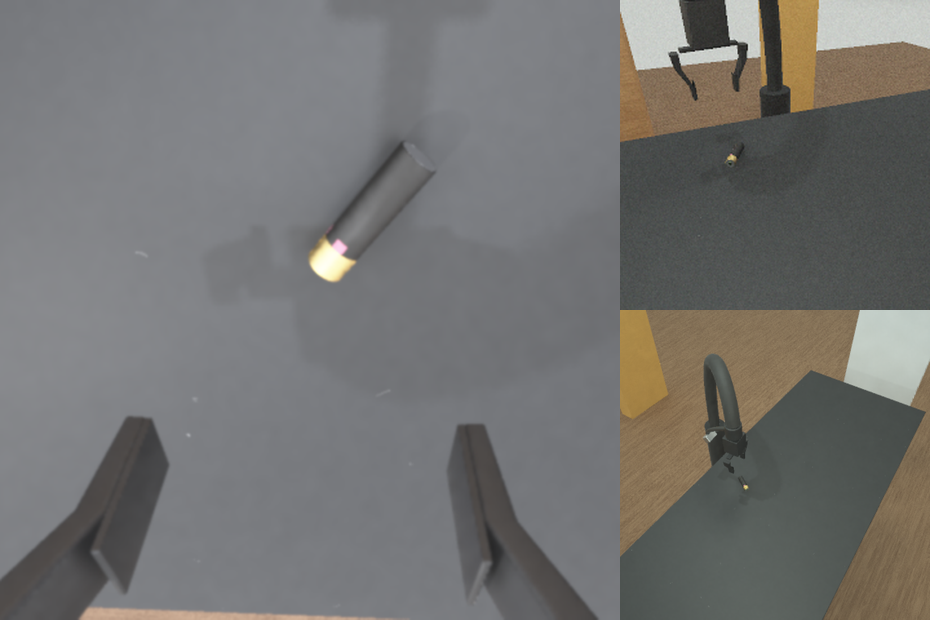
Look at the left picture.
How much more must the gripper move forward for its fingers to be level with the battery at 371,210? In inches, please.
~4.5 in
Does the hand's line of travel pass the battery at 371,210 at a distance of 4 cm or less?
Yes
